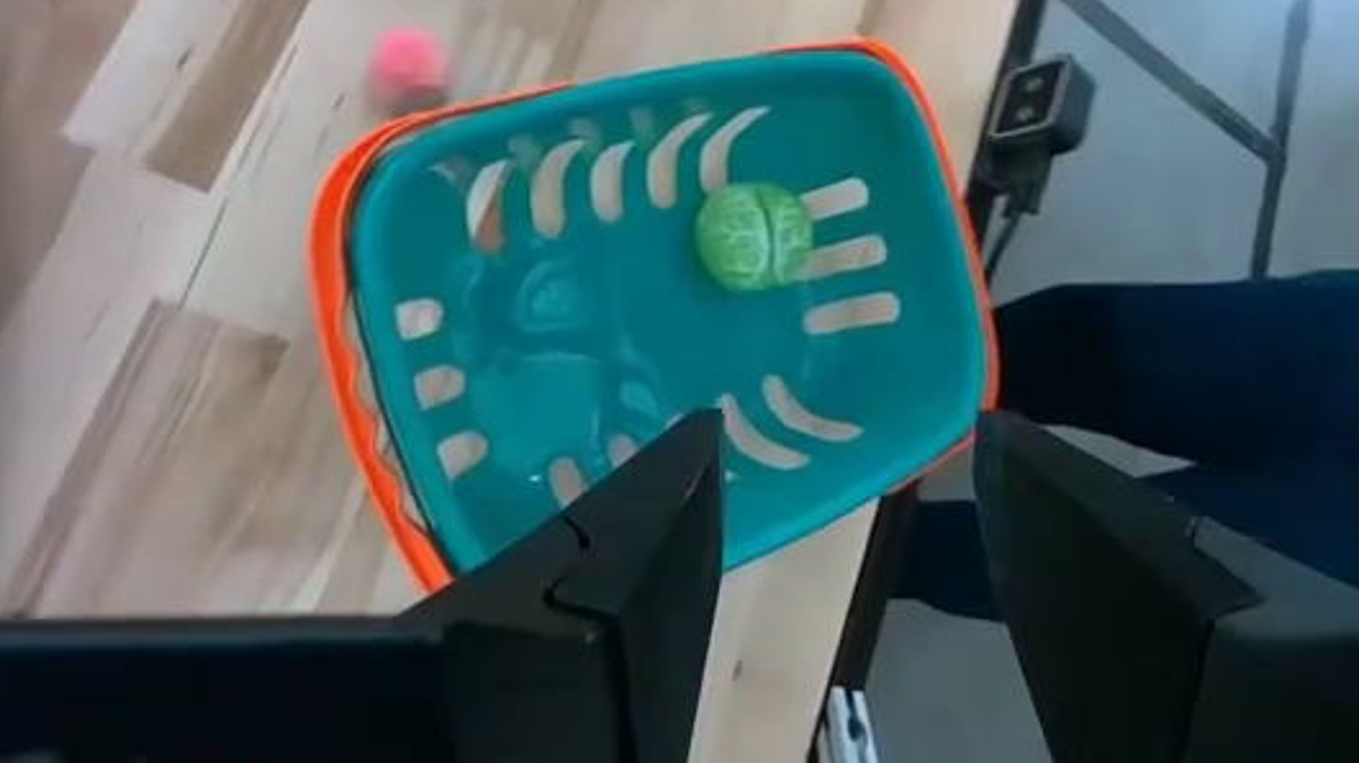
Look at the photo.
[request] Quick check: width of the pale green leafy ball? Use a full sentence.
[reply] A gripper closing on the pale green leafy ball needs an opening of about 5.0 cm.
[request] What's the camera's distance to the pale green leafy ball? Use a full sentence.
[reply] The pale green leafy ball appears at a camera distance of 36.6 cm.
